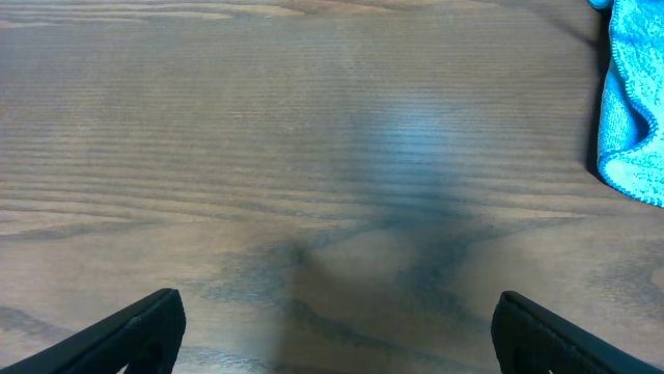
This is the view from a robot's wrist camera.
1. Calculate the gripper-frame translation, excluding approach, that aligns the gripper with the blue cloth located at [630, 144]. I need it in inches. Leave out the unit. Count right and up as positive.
7.0, 0.3
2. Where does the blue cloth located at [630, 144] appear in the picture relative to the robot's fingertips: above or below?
above
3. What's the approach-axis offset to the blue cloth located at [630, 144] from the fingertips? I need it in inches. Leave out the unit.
4.7
